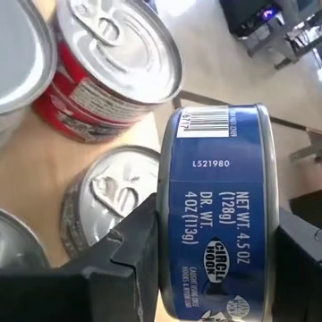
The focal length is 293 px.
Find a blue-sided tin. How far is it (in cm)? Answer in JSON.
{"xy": [217, 210], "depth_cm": 8.0}
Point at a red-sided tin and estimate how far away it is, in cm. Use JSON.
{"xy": [109, 66], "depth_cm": 15.9}
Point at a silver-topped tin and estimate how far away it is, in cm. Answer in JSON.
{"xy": [109, 201], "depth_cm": 16.4}
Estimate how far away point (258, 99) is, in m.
2.814
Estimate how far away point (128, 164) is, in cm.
18.1
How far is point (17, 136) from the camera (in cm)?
17.1
